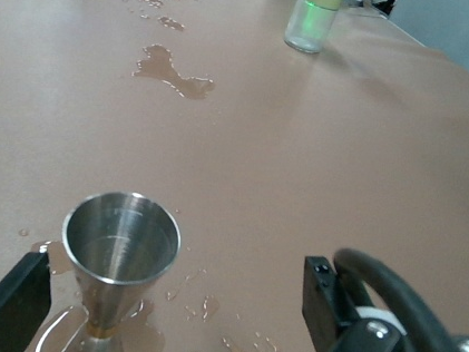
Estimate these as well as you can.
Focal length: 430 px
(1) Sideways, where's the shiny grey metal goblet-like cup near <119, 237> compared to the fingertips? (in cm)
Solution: Looks like 2.8 cm left.
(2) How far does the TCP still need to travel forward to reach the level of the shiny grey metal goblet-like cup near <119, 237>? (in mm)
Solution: Something like 32 mm.
